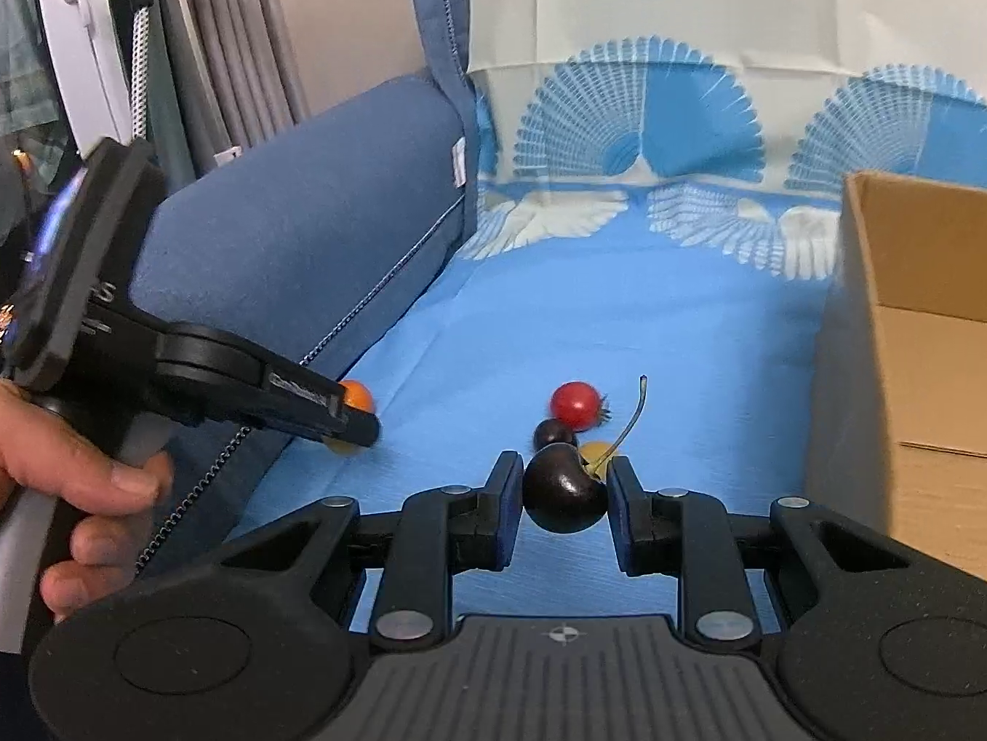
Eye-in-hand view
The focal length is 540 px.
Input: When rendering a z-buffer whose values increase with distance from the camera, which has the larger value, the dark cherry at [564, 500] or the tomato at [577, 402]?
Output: the tomato
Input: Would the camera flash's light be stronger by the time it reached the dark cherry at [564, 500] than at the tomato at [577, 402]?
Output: yes
